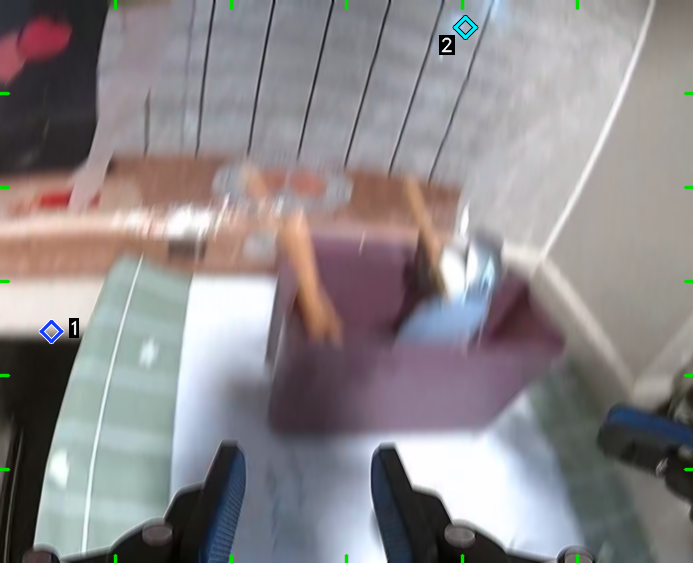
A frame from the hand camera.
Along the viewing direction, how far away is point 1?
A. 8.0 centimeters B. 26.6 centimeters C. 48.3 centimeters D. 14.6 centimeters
B
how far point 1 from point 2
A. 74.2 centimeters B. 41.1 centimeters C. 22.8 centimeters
B
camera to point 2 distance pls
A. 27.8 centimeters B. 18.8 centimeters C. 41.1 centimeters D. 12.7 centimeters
A
